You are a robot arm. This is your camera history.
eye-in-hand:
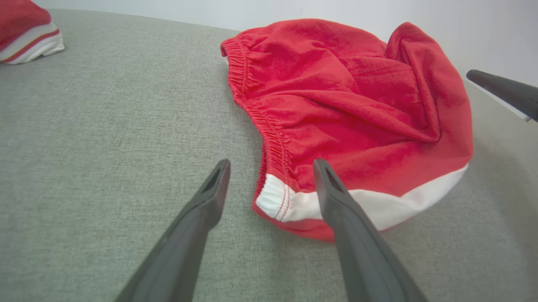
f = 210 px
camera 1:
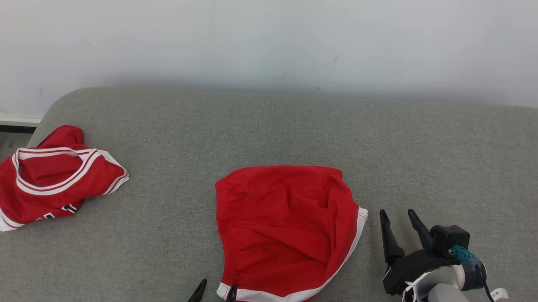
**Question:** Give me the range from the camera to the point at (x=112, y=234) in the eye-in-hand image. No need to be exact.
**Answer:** 0.12 m.

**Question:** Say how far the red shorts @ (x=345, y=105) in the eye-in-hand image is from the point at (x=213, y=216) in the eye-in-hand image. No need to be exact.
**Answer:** 0.15 m.

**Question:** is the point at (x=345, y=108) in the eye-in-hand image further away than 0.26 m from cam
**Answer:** No.

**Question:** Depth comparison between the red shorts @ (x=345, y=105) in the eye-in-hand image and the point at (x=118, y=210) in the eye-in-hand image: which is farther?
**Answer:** The red shorts @ (x=345, y=105) in the eye-in-hand image.

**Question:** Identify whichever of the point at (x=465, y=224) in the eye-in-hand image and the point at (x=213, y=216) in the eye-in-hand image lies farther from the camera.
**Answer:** The point at (x=465, y=224) in the eye-in-hand image.

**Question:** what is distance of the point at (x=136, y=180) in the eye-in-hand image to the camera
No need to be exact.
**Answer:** 0.14 m.

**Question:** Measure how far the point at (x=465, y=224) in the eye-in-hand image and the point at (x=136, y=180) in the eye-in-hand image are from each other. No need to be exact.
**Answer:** 0.27 m.

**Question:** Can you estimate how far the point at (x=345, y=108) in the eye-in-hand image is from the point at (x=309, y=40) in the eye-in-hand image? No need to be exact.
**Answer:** 0.10 m.

